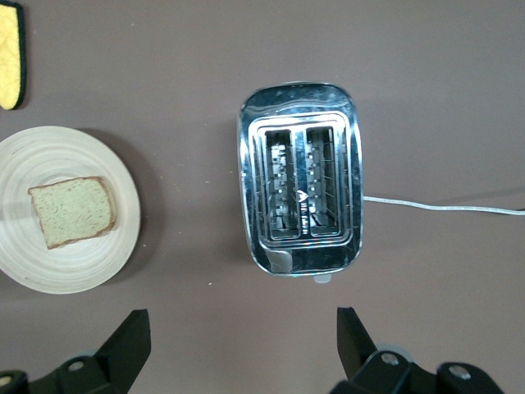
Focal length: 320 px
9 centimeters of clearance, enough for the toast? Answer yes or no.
No.

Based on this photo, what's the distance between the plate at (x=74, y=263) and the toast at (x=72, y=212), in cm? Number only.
9.7

